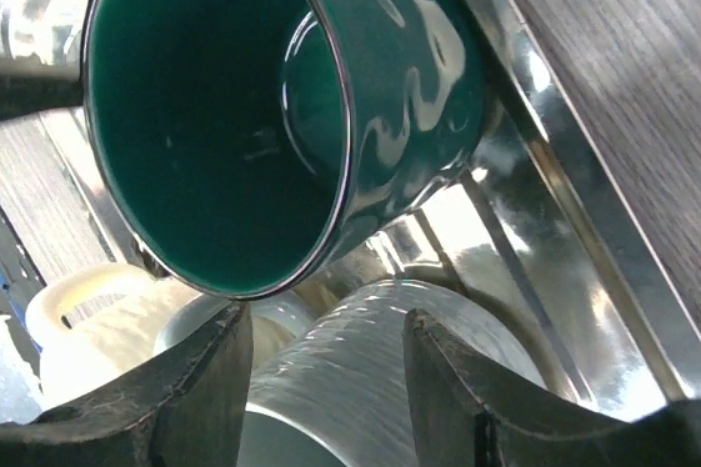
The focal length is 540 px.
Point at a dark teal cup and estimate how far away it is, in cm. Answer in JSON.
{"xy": [283, 74], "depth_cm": 19.1}
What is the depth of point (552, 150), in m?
0.16
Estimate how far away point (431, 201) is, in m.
0.19
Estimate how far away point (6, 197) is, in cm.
40.1
